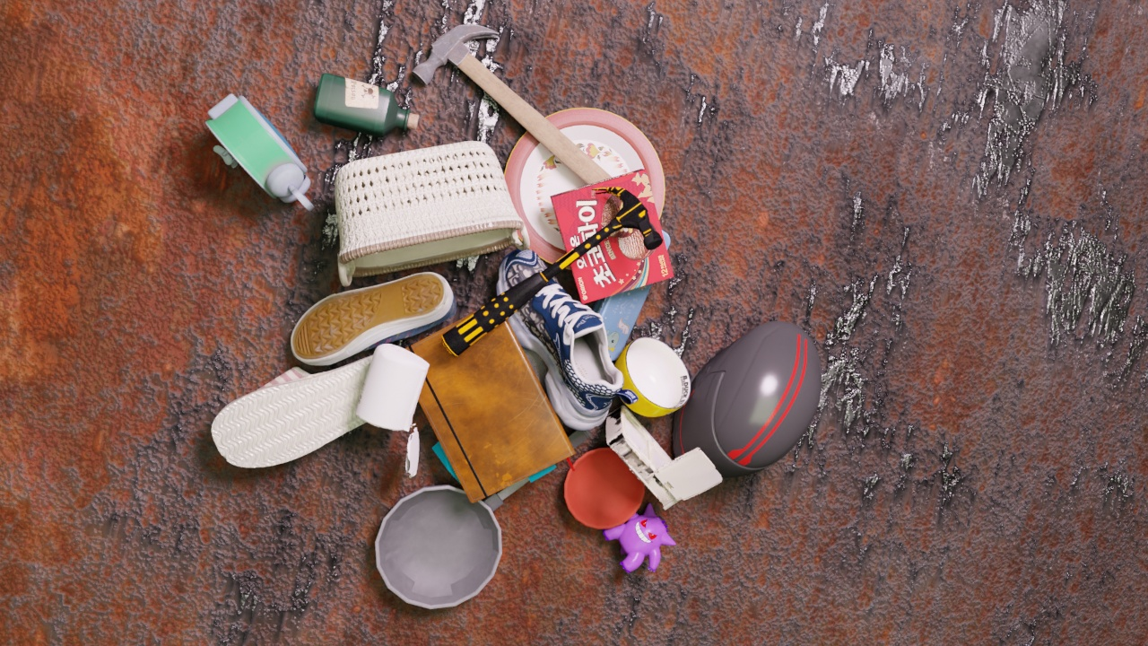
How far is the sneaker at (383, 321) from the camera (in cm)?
112.2
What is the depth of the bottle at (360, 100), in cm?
109.8
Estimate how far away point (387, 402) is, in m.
1.051
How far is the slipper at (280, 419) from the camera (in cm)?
112.4
